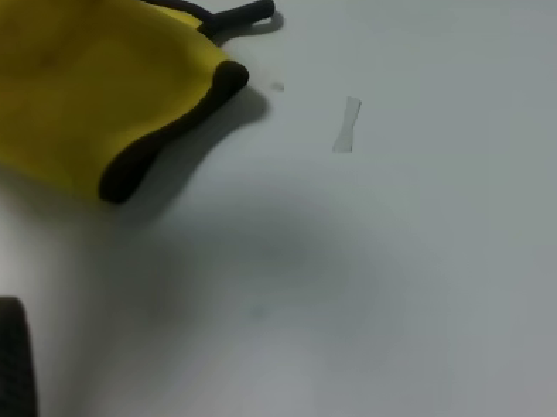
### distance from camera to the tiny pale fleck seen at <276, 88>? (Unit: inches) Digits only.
19.9

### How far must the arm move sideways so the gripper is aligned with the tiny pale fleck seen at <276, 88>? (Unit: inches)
left 1.3

